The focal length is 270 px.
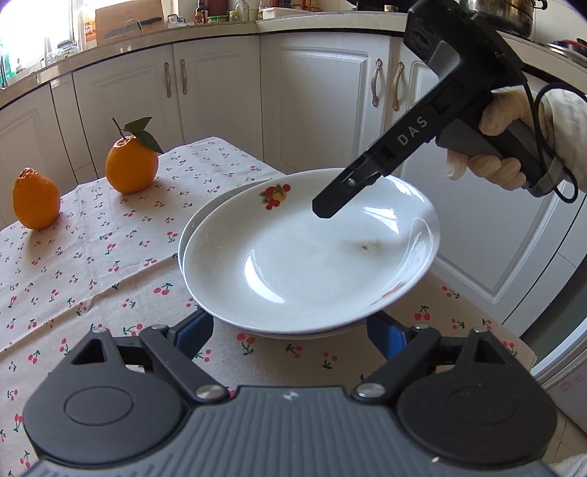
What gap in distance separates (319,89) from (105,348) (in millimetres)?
954

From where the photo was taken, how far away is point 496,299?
623mm

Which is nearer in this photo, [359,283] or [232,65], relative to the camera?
[359,283]

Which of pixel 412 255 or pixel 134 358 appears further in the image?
pixel 412 255

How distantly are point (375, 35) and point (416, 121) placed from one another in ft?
2.205

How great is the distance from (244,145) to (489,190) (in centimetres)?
101.7

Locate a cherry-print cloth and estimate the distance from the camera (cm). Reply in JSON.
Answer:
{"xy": [92, 257], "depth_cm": 24.2}

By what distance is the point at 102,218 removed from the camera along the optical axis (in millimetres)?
299

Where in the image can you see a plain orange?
(36, 204)

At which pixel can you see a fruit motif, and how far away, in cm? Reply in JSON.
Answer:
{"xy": [277, 196], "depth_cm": 23.5}

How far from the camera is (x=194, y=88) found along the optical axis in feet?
2.910

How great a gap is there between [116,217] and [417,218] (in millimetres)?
338

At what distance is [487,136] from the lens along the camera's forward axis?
0.503ft

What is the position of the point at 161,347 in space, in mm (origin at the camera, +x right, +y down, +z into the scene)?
(-43, 33, 79)

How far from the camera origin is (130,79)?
706 millimetres

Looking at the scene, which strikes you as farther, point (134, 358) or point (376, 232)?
point (376, 232)

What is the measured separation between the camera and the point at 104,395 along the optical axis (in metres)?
0.048

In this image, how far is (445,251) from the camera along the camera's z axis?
28.62 inches

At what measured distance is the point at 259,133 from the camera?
1.201m

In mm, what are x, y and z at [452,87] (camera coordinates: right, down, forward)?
(94, -93, 119)
